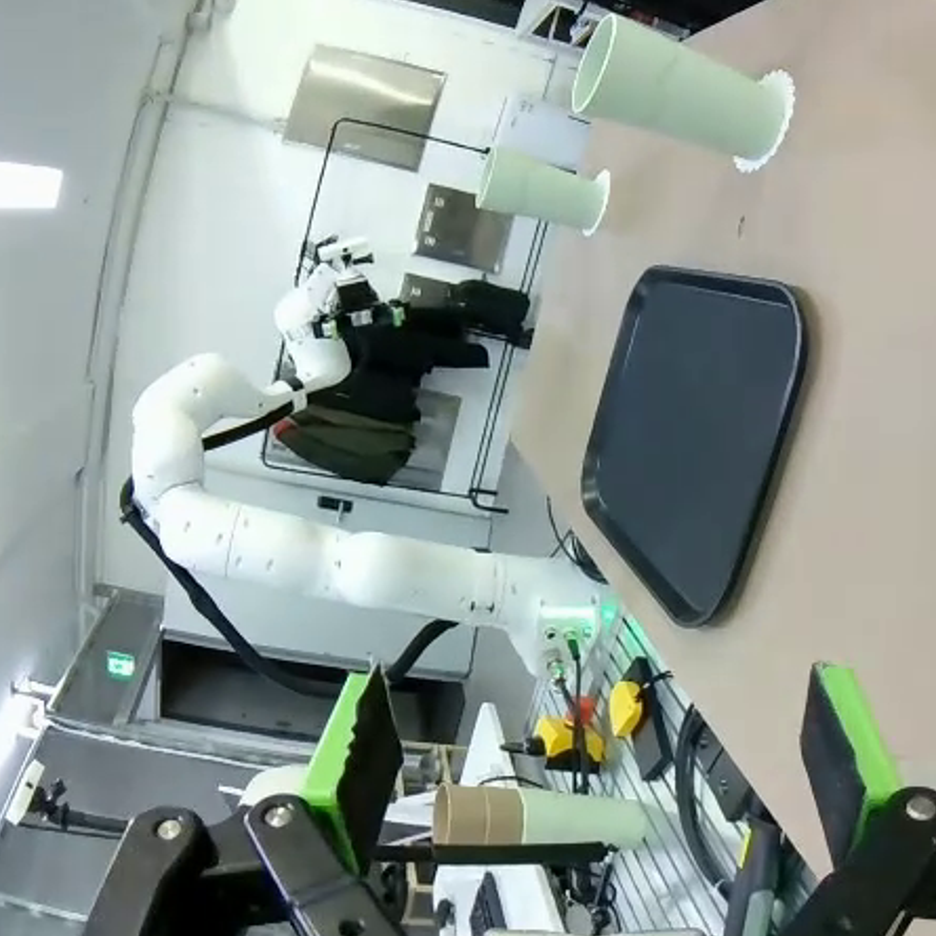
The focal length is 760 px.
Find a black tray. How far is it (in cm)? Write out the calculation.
Pixel: (709, 354)
Edge pixels: (646, 586), (733, 276)
Apparent size = √((733 − 646)² + (586 − 276)²) = 322 px
Real size ≈ 26.5 cm
Distance from the camera = focal length × real size ÷ apparent size = 760 × 26.5 ÷ 322 = 62.5 cm
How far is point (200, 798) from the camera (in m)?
3.063
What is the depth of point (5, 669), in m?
2.906
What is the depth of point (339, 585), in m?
0.986
